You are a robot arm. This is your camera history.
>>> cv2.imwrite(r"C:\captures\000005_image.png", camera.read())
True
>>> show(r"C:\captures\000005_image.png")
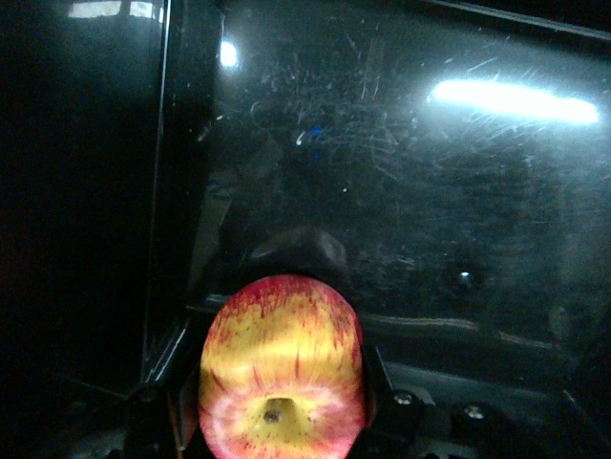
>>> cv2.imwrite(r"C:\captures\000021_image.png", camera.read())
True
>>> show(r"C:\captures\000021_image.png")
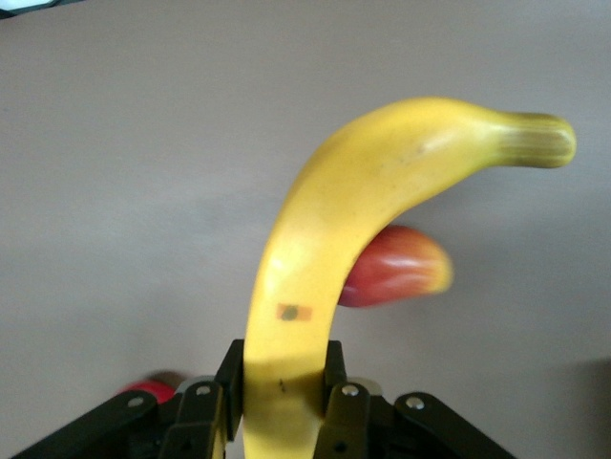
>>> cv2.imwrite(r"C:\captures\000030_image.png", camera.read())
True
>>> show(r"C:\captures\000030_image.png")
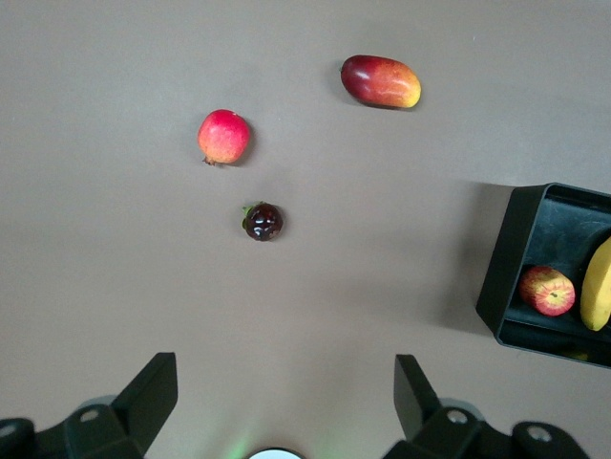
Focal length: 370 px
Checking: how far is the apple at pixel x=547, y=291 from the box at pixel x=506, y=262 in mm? 75 millimeters
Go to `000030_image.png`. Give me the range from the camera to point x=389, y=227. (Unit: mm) 613 millimeters
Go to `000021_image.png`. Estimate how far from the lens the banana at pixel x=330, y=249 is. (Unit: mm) 120 millimeters
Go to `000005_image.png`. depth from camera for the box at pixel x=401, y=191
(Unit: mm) 161 millimeters
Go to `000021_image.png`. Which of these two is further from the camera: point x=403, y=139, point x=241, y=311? point x=241, y=311
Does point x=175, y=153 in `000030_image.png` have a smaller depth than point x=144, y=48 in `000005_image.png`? no
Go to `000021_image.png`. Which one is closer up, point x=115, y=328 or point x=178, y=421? point x=178, y=421
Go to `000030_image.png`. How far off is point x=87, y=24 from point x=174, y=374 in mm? 645 millimeters
